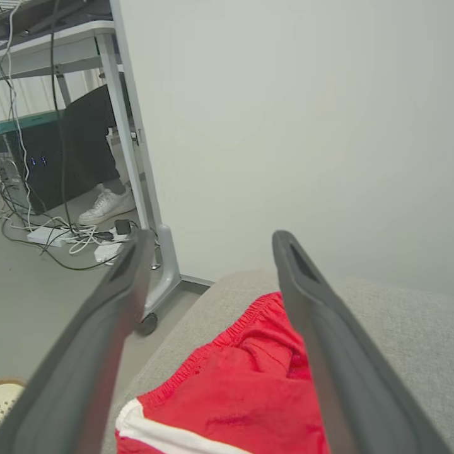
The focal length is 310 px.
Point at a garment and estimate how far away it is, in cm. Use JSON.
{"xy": [89, 118], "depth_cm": 149.9}
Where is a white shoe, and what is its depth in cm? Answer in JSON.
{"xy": [114, 203], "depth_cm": 161.0}
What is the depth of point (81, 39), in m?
0.875
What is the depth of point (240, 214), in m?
0.755
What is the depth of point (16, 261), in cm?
133.3
